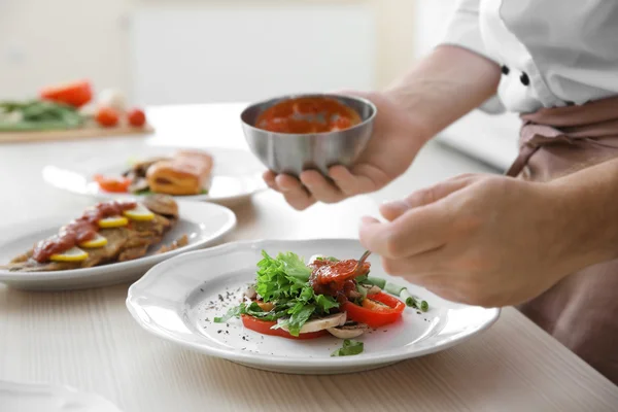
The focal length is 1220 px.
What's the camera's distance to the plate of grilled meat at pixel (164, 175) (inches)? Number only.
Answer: 50.4
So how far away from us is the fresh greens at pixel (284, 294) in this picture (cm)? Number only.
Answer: 91.8
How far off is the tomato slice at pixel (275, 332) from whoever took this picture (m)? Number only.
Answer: 0.897
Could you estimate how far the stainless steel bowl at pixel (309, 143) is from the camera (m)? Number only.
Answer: 0.999
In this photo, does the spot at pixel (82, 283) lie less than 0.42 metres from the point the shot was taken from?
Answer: No
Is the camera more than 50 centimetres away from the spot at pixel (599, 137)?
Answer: Yes
